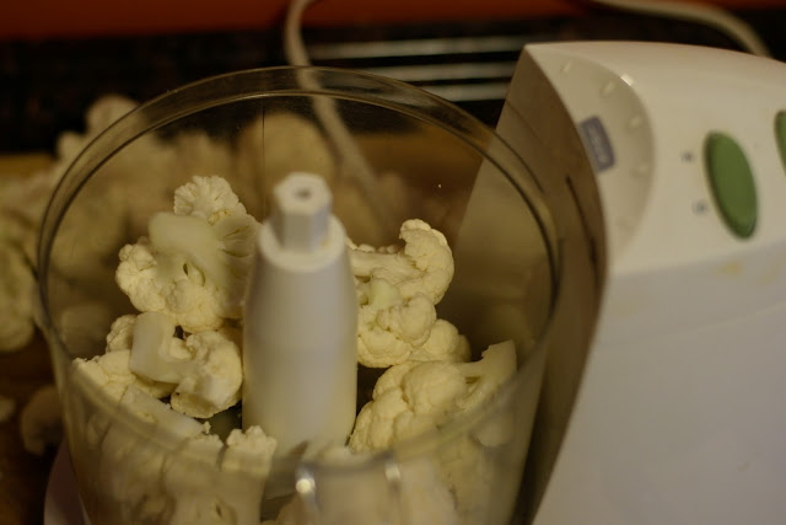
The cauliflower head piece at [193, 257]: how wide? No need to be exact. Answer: 48 mm
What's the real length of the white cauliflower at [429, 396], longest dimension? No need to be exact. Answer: 61 mm
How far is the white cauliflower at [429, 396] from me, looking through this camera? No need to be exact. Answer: 455 mm
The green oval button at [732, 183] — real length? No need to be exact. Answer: 32 mm
